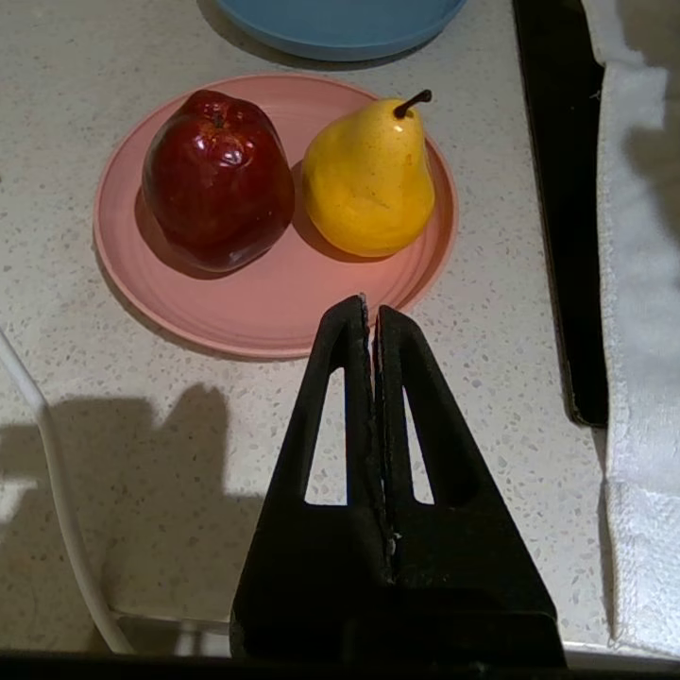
<question>Would the apple at (215, 168) go between two walls 200mm apart?</question>
<answer>Yes</answer>
<question>How far does the camera sit from the apple at (215, 168)? Give it in mm.</question>
<answer>271mm</answer>
<question>will need to grip the pear at (366, 180), how wide is it
Give it in mm.</question>
<answer>63mm</answer>
<question>Tell me the distance between the pink plate at (246, 313) and the pear at (366, 180). Give it in mm.</question>
<answer>91mm</answer>
